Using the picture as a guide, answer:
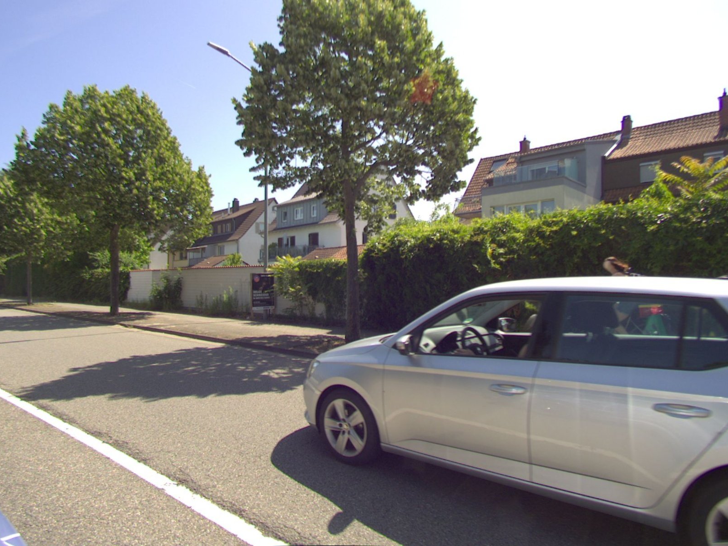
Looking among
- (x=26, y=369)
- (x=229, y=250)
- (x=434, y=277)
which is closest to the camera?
(x=26, y=369)

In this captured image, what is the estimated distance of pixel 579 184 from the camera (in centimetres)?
2665

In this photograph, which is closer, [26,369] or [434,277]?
[26,369]

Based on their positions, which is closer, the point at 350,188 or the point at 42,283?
the point at 350,188

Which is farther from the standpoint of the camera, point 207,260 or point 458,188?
point 207,260

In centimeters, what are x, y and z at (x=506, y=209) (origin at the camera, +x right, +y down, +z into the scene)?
(786, -339, 2579)

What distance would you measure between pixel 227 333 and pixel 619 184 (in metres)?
25.2

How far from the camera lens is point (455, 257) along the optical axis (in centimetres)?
1085

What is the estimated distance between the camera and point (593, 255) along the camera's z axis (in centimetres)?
863

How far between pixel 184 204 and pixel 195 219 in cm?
66

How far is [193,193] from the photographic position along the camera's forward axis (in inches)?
644

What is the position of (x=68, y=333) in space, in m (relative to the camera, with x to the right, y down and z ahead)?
(-10.05, 1.99, 14.78)

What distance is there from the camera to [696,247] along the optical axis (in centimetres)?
766

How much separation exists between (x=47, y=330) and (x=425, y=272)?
14.1 metres

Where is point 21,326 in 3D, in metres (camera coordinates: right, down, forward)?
(-13.94, 2.10, 17.57)

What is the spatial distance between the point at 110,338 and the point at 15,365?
5.00 metres

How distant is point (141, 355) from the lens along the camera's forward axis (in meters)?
10.1

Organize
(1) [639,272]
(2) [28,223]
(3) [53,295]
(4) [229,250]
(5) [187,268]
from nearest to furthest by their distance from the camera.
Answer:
1. (1) [639,272]
2. (2) [28,223]
3. (3) [53,295]
4. (4) [229,250]
5. (5) [187,268]

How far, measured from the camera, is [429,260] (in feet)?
37.3

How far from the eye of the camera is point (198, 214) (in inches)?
641

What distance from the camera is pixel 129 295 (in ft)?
79.9

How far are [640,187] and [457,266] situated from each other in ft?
73.7

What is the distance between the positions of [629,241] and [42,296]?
1578 inches
